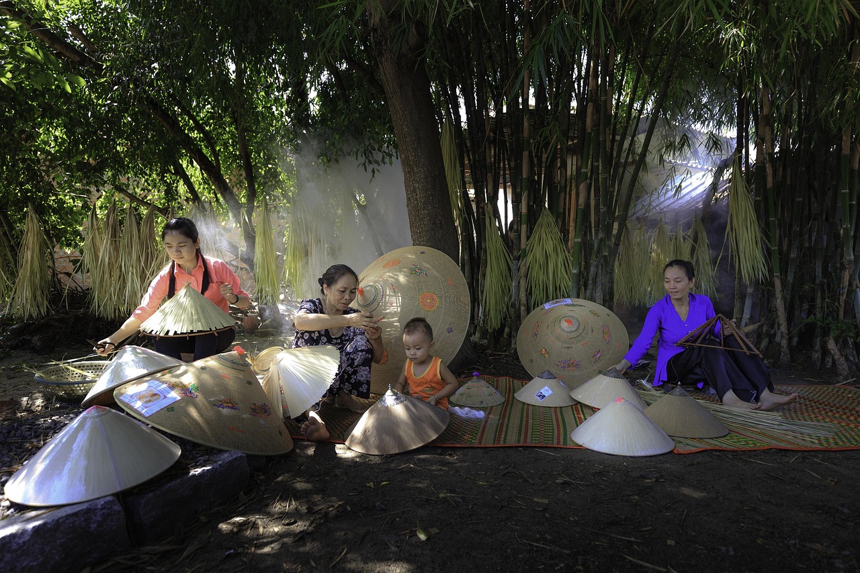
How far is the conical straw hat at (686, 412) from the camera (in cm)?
241.0
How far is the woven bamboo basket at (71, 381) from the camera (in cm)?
264.6
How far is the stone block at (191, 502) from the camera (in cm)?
170.9
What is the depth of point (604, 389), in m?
2.73
